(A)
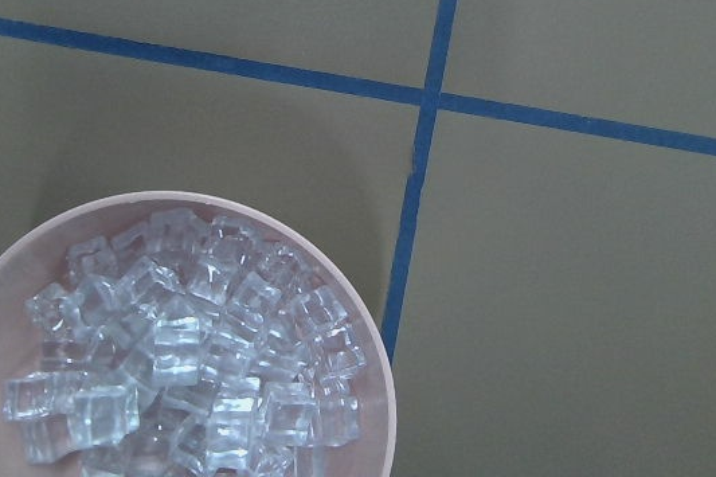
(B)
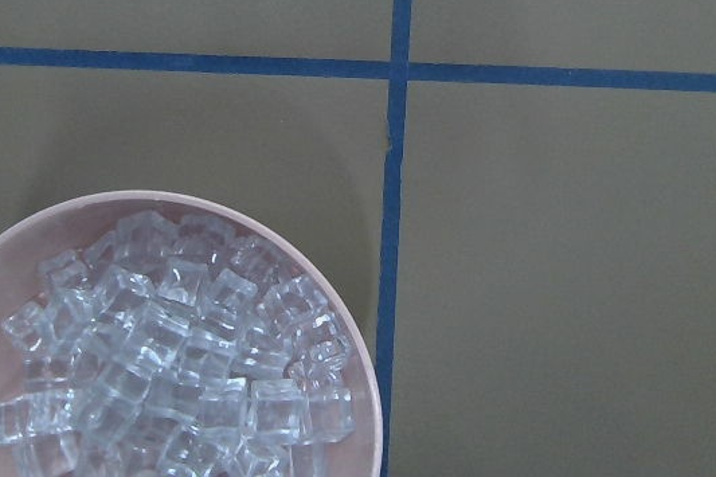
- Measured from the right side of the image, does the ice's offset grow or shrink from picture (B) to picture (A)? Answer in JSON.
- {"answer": "grow"}
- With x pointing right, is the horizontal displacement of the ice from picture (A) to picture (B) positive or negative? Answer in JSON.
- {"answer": "positive"}
